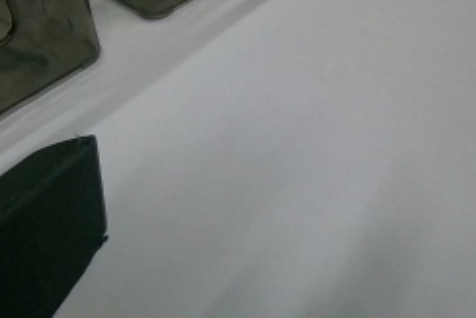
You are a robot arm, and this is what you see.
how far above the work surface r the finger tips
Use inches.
Roughly 2.0 in.
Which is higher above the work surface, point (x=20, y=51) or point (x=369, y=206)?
Point (x=20, y=51).
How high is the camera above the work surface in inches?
Roughly 5.6 in.
